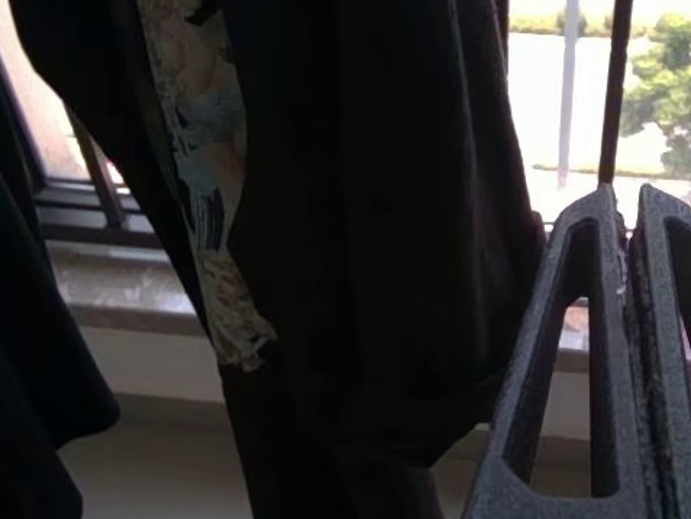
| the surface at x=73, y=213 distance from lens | 135.0 centimetres |
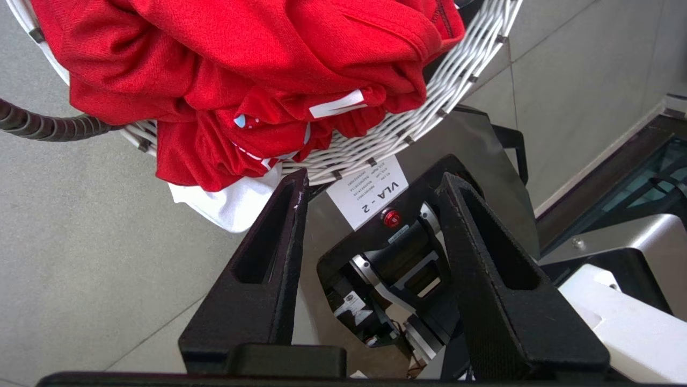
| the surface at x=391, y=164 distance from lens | 47.0 centimetres |
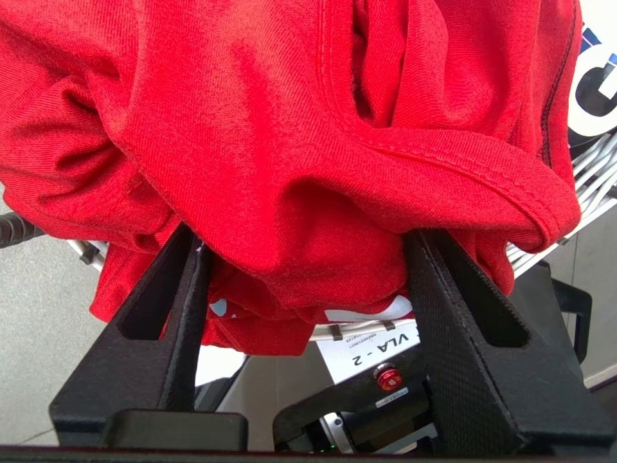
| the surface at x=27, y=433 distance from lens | 63.7 centimetres |
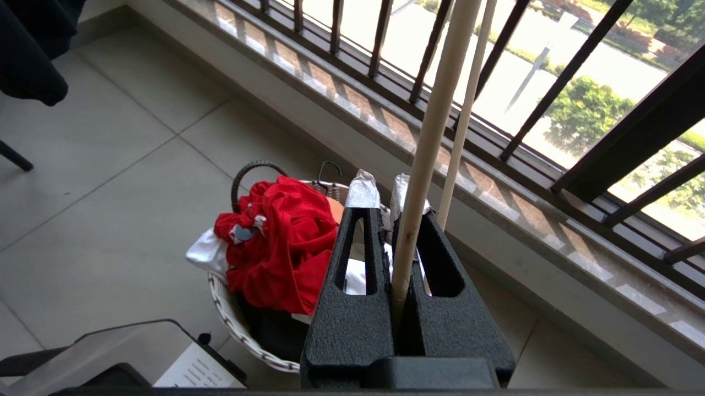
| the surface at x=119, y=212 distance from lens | 100.1 centimetres |
